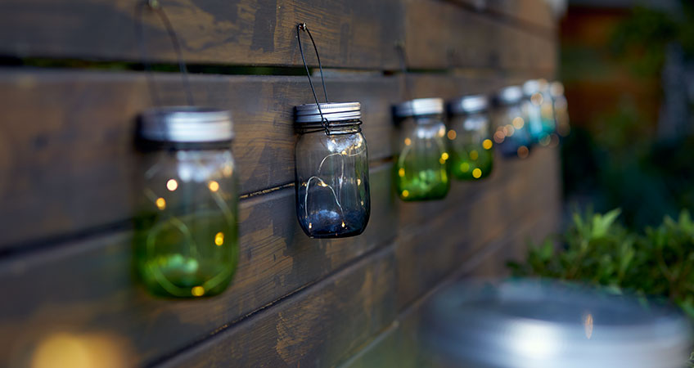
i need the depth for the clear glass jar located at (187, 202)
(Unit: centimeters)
Estimated at 80.8 cm.
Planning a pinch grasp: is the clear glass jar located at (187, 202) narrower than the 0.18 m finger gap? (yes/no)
Yes
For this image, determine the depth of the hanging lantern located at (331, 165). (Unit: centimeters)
Around 100.5 cm.
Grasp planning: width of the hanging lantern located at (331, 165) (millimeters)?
I'd put it at 68 mm.
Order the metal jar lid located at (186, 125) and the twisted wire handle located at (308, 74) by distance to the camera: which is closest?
That's the metal jar lid.
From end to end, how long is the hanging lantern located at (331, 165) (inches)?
I make the hanging lantern located at (331, 165) about 8.2 in.
